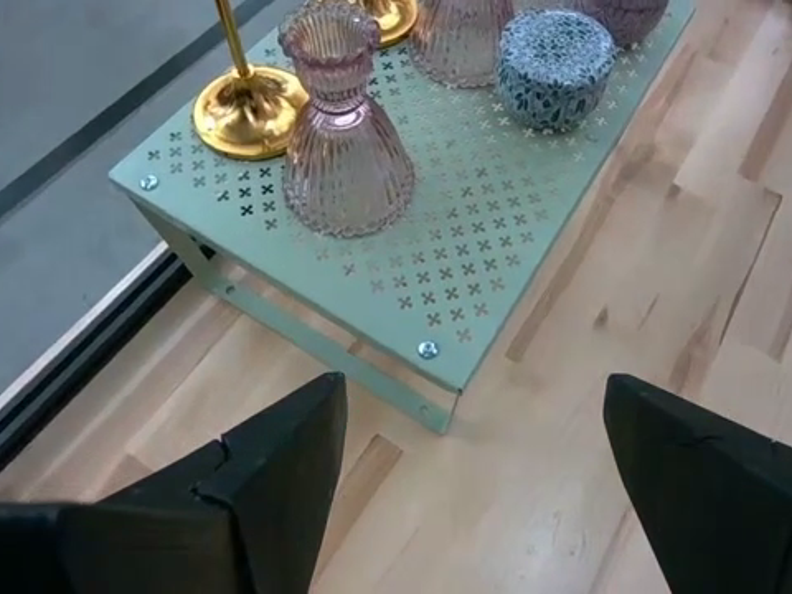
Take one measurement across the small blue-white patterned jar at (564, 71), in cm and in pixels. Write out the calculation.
Real size: about 5.5 cm
Edge pixels: (499, 62), (607, 77)
Size in the image = sqrt((607 - 499)^2 + (77 - 62)^2) = 109 px
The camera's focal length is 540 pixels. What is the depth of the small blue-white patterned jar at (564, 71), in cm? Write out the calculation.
Depth = focal length * real size / size in the image = 540 * 5.5 / 109 = 27.2 cm
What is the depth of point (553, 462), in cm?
35.6
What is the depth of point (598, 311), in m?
0.406
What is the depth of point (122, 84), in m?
1.592
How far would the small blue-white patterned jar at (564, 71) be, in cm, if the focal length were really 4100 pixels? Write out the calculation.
Depth = focal length * real size / size in the image = 4100 * 5.5 / 109 = 206.9 cm
